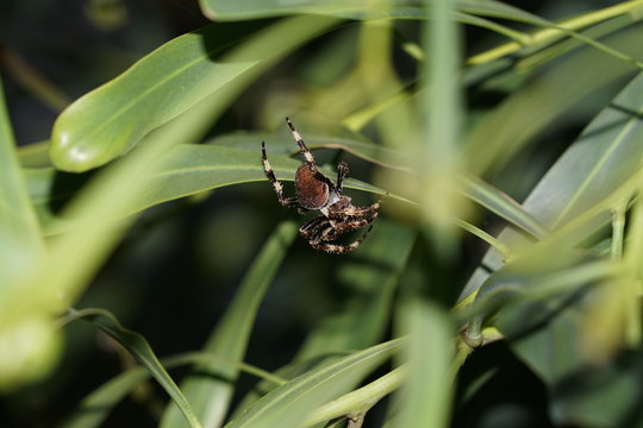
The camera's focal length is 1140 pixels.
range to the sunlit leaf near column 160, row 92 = 209 mm.
